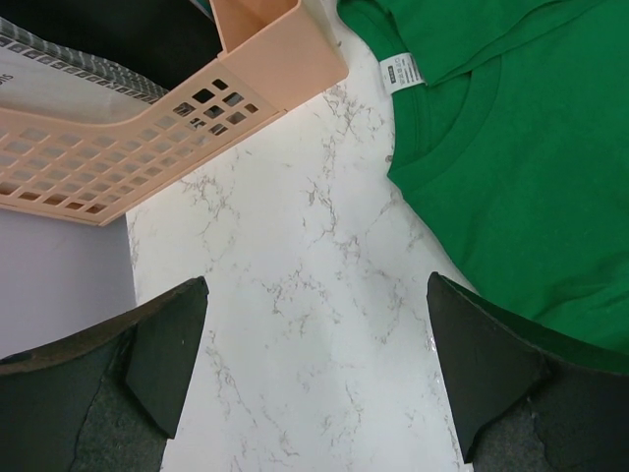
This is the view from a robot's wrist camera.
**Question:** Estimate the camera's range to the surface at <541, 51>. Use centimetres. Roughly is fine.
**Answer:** 26 cm

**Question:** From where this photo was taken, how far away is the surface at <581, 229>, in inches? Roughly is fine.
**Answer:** 9 in

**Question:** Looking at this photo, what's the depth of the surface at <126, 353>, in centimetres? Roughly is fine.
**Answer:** 9 cm

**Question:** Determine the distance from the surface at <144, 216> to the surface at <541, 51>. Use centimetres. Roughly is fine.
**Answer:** 38 cm

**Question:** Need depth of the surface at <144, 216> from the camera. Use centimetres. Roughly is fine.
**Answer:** 41 cm

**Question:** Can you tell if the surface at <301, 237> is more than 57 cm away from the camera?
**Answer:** nope

